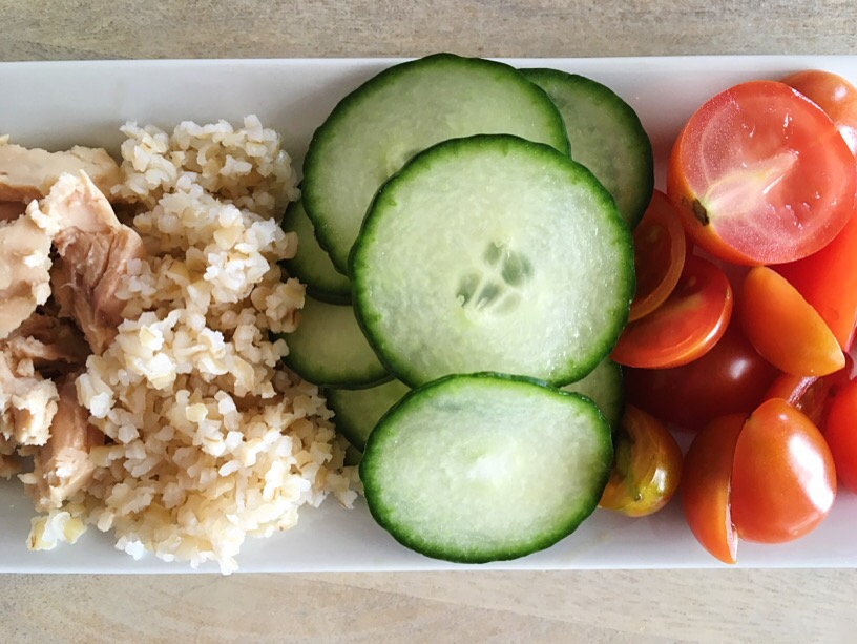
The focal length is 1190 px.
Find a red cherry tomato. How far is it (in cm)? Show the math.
Pixel: (704, 383)
Edges: (629, 401), (775, 368)
Apparent size = √((775 - 629)² + (401 - 368)²) = 150 px
Actual size ≈ 2.8 cm
Depth = focal length × actual size / apparent size = 1190 × 2.8 / 150 = 22.2 cm
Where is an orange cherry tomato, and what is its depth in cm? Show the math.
Pixel: (780, 475)
Edges: (777, 542), (784, 400)
Apparent size = √((784 - 777)² + (542 - 400)²) = 142 px
Actual size ≈ 2.4 cm
Depth = focal length × actual size / apparent size = 1190 × 2.4 / 142 = 20.1 cm
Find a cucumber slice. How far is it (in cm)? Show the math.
Pixel: (492, 265)
Edges: (353, 265), (632, 263)
Apparent size = √((632 - 353)² + (265 - 263)²) = 279 px
Actual size ≈ 4.6 cm
Depth = focal length × actual size / apparent size = 1190 × 4.6 / 279 = 19.6 cm
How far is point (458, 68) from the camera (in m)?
0.208
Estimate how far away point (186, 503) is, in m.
0.208
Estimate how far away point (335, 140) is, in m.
0.211
